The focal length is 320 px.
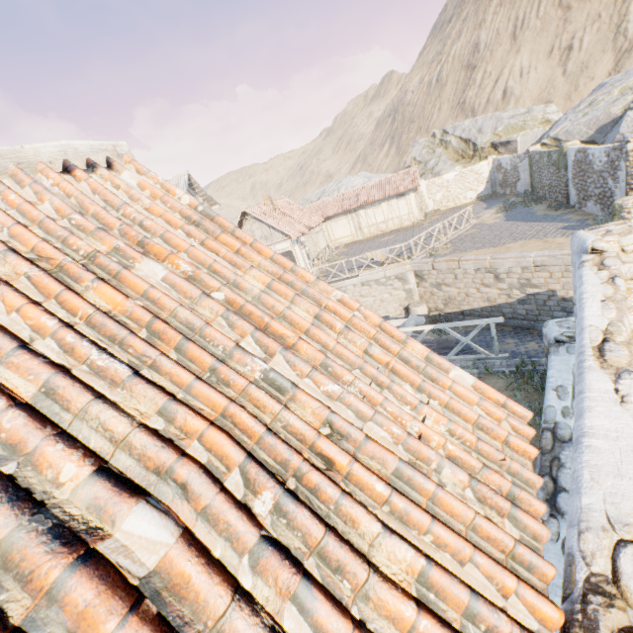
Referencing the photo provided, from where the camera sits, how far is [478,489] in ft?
5.75

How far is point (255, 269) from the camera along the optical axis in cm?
246

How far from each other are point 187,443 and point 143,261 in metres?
1.27

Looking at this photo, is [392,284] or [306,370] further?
[392,284]

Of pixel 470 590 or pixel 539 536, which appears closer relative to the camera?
pixel 470 590

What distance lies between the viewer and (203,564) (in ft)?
3.64

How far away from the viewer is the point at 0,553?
3.15ft

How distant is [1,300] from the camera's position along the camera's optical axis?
60.4 inches

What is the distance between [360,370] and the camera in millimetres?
2166

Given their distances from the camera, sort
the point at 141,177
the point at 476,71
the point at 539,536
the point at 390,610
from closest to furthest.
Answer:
the point at 390,610 → the point at 539,536 → the point at 141,177 → the point at 476,71

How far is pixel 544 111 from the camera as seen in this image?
28.1 m

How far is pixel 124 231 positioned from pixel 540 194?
87.4 feet

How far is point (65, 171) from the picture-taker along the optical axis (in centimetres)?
255

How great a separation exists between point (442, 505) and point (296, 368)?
1.05 metres

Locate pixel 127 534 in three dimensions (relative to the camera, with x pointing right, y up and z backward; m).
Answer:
(-0.67, -0.77, -1.12)

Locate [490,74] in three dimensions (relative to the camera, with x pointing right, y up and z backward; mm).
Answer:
(27062, 37702, -49344)

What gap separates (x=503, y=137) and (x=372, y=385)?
35.7 meters

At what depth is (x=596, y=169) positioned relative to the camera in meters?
14.1

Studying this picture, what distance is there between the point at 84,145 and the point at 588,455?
4492 mm

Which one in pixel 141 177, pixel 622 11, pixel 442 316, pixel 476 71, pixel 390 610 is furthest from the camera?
pixel 476 71

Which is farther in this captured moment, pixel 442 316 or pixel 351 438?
pixel 442 316

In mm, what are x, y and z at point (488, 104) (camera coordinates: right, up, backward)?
(25195, 31149, -46469)

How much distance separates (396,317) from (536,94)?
145ft
